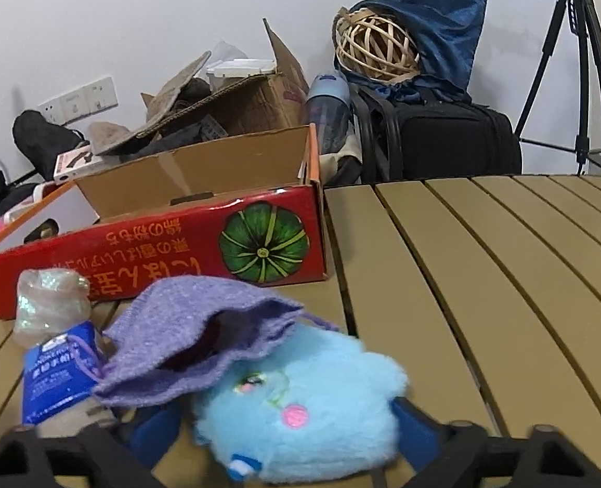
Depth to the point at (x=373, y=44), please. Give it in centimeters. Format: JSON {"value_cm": 75.8}
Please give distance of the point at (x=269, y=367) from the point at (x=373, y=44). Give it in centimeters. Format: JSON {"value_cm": 81.0}
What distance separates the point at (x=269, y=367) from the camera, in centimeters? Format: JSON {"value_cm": 13.1}
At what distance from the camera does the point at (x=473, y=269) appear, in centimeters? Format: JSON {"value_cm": 26.0}
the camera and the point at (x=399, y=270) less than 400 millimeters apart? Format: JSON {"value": true}
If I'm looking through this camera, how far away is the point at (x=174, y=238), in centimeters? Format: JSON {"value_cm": 25.2}
